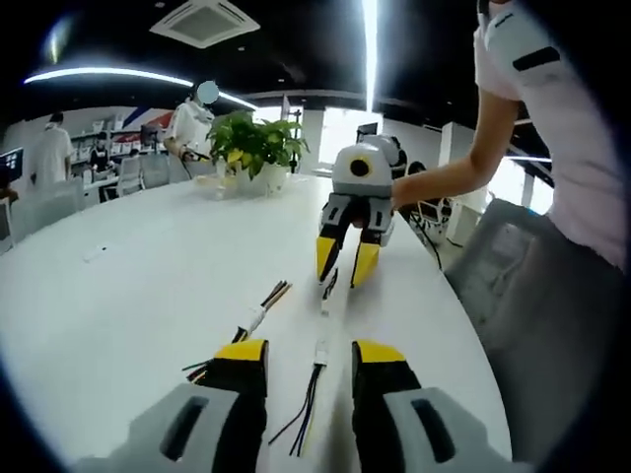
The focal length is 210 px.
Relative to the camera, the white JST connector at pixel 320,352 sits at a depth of 15.9 cm.
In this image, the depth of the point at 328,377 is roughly 13.6 cm.
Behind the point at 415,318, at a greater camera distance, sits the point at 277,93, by 410.2 cm.
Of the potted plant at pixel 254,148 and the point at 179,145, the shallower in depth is the potted plant at pixel 254,148.
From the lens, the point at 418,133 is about 435.7 cm away.
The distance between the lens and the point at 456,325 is 19.3 cm.
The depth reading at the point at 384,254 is 36.6 cm.
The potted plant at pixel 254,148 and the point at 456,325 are 69.7 cm apart.
